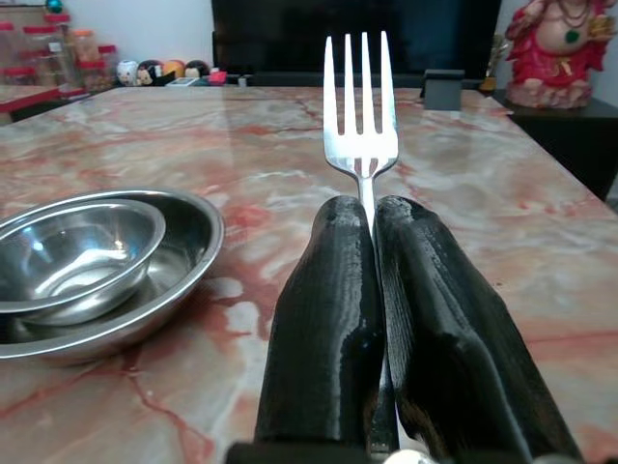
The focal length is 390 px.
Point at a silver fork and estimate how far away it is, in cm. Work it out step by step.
Position in the image: (363, 155)
Endpoints: (323, 138), (395, 132)
Span in pixels = sqrt((395 - 323)^2 + (138 - 132)^2) = 72 px
True span: about 2.3 cm
Distance = focal length * true span / span in pixels = 390 * 2.3 / 72 = 12.5 cm
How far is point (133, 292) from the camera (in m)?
0.252
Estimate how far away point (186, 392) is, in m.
0.206
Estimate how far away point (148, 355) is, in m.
0.228
